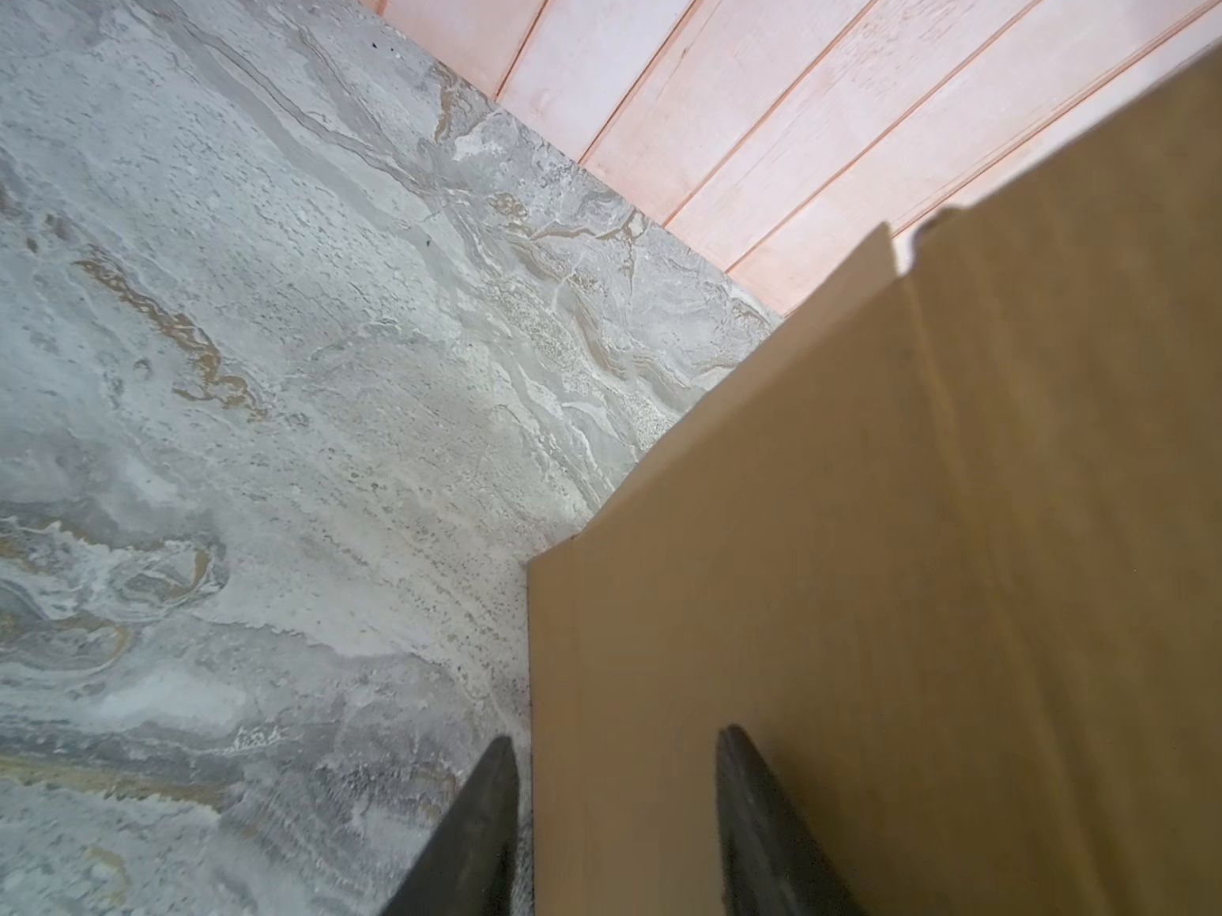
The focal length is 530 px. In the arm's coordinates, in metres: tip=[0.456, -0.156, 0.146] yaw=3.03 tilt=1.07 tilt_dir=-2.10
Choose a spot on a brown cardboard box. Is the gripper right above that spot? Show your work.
Brown cardboard box: pixel (1067, 439)
Going straight down, the gripper lands at: (387, 758)
Offset right in the picture ≈ 0.012 m
Offset up in the picture ≈ 0.033 m
Picture right, in the arm's axes = (cos(yaw), sin(yaw)) = (cos(3.03), sin(3.03)) = (-0.994, 0.111)
Picture up, in the arm's axes = (-sin(yaw), cos(yaw)) = (-0.111, -0.994)
Move = offset right × picture right + offset up × picture up = 0.012 × (-0.994, 0.111) + 0.033 × (-0.111, -0.994) = (-0.016, -0.031) m
Target = tip + move = (0.456, -0.156) + (-0.016, -0.031) = (0.440, -0.187) m
Distance to move = √((-0.016)² + (-0.031)²) = 0.035 m
Lined up (within 0.02 m)? 0.035 ≥ 0.02, so no
